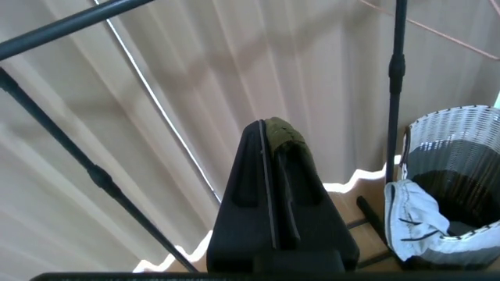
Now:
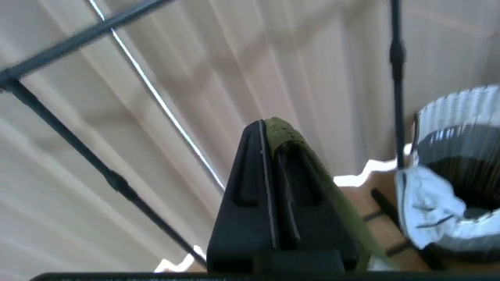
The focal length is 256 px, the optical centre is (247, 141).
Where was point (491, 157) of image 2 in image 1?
[475, 173]
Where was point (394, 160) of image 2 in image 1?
[383, 170]
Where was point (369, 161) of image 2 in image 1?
[357, 170]
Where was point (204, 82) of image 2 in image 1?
[199, 79]
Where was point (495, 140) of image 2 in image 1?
[479, 157]
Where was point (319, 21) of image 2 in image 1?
[320, 26]
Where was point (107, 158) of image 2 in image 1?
[92, 150]
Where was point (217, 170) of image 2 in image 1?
[205, 169]
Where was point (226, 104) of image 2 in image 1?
[219, 103]
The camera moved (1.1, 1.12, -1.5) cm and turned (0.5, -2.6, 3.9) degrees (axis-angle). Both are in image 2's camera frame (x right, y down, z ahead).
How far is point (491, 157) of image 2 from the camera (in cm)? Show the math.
Match in image 1: (475, 173)
Lens distortion: small
With the camera's turn undone = (475, 173) rotated by (-0.5, 2.6, -3.9) degrees = (499, 160)
Shift in x = 499 - 491 = 8 px, too small to triangulate
Depth ≈ 90.7 cm
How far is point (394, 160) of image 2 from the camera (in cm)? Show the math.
Match in image 1: (383, 170)
Lens distortion: small
With the camera's turn undone = (383, 170) rotated by (-0.5, 2.6, -3.9) degrees = (400, 163)
Shift in x = 400 - 394 = 6 px, too small to triangulate
Depth ≈ 119.6 cm
